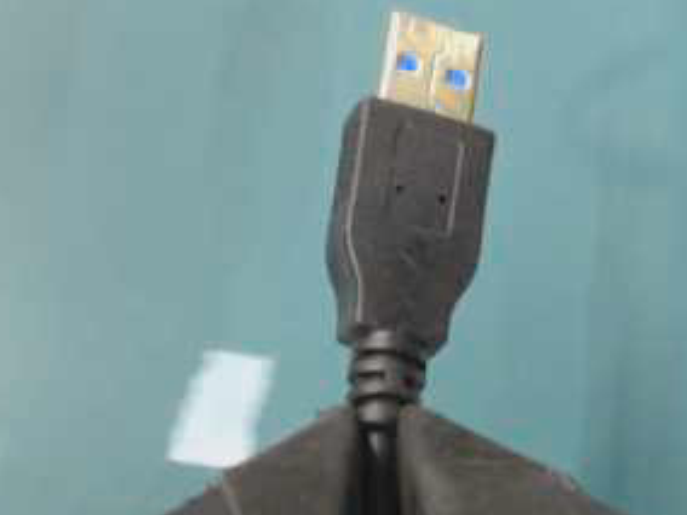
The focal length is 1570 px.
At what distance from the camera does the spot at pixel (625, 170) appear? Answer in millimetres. 240 millimetres
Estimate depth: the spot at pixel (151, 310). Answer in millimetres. 227 millimetres
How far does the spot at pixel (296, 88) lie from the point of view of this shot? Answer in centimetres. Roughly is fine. 24 centimetres
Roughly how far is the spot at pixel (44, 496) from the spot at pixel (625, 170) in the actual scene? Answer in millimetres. 99 millimetres
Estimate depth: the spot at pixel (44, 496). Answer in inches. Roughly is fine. 8 inches
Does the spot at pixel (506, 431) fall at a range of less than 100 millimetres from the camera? no
